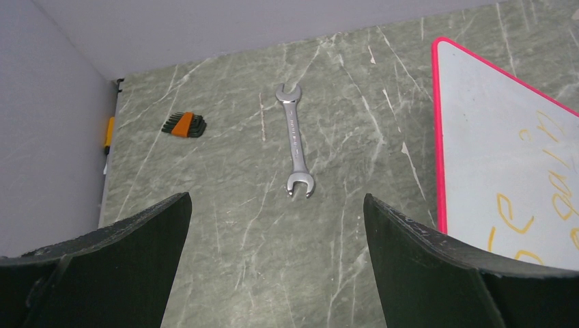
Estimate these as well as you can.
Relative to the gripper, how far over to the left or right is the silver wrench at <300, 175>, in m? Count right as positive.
0.023
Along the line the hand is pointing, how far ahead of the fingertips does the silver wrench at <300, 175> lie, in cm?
20.1
